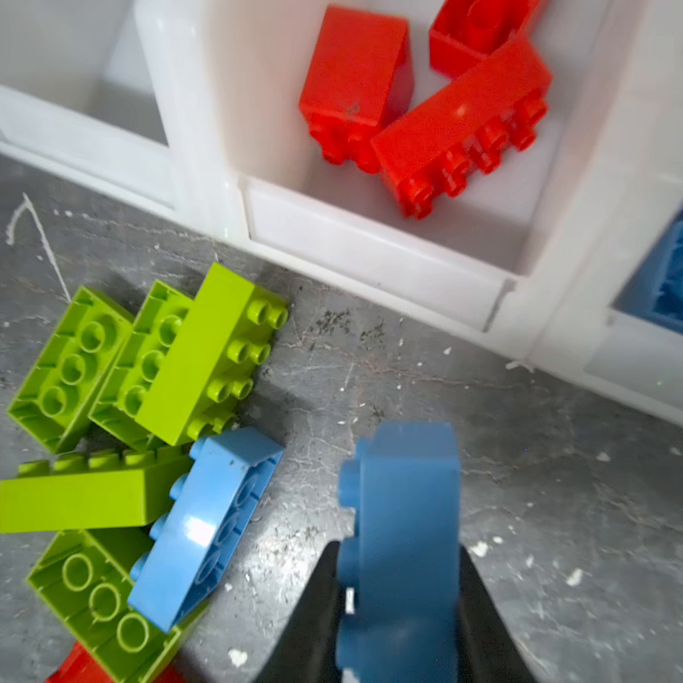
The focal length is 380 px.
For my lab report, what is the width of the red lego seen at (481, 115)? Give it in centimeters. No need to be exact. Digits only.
3
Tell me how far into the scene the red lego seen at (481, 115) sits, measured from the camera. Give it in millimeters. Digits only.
131
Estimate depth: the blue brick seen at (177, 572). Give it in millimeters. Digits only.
137
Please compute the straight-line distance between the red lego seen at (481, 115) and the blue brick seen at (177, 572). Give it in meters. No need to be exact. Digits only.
0.19
